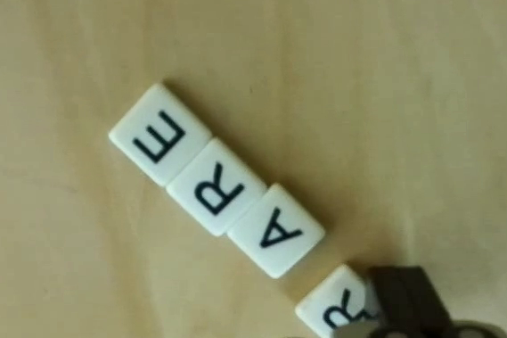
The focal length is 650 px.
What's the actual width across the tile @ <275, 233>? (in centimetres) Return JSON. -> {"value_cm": 1.8}
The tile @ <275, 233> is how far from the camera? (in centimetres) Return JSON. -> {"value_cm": 16.3}
